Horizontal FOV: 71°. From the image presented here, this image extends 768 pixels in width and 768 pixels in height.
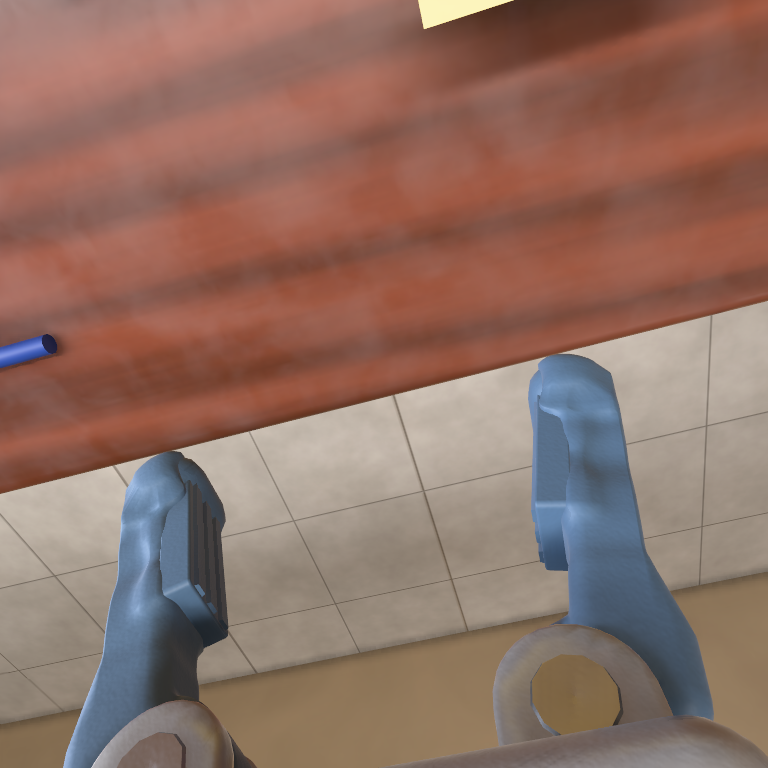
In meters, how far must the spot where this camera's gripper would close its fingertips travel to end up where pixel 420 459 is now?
1.207

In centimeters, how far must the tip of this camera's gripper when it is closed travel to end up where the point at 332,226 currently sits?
19.4

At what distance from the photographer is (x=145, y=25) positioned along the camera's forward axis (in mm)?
240

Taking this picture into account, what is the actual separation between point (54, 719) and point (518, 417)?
6.067 feet

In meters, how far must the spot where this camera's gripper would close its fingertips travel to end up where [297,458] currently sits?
1.206

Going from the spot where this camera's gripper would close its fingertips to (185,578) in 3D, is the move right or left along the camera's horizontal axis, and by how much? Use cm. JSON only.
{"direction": "left", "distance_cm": 2.9}

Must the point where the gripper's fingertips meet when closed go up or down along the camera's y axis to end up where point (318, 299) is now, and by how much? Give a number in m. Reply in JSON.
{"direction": "up", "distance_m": 0.062}

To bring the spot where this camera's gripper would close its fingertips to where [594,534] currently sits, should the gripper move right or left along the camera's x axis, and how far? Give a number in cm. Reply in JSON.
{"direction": "right", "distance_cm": 3.4}

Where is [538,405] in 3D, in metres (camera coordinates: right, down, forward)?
(0.030, 0.004, 0.103)

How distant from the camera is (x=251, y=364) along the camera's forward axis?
32.9cm

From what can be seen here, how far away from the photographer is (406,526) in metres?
1.427

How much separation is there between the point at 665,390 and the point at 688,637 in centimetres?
132.3

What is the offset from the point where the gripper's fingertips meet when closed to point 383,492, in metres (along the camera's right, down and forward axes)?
(0.003, 0.263, 1.241)

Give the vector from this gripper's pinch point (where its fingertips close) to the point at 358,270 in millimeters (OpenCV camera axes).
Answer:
(-11, -77, 179)

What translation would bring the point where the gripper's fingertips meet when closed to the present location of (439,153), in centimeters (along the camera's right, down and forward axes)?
(3.2, -13.0, 14.9)

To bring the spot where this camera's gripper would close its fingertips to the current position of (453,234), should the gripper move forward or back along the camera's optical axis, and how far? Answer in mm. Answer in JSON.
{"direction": "forward", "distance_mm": 170}

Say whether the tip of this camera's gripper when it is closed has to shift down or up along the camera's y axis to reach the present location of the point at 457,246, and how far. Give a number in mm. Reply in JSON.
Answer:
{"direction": "up", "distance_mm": 89}

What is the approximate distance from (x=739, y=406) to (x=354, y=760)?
134.1cm

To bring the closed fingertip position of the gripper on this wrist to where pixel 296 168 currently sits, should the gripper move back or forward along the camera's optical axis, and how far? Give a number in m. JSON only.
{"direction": "forward", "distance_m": 0.151}

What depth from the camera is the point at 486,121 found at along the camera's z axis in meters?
0.265
